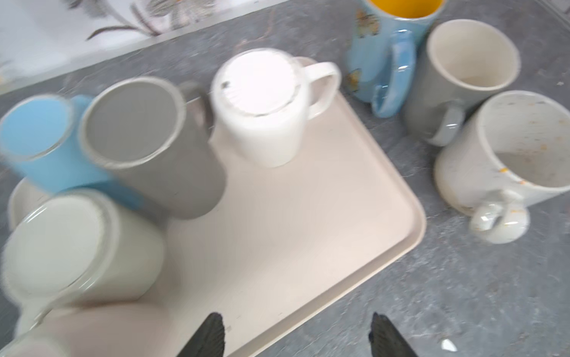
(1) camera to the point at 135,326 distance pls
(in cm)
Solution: about 19.9 cm
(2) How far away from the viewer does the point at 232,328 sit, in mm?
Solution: about 242 mm
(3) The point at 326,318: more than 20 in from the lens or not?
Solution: nope
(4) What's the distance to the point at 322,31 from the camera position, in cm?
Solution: about 38.7 cm
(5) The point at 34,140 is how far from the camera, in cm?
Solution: about 20.3 cm
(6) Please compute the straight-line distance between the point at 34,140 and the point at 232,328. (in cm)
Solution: about 21.4 cm
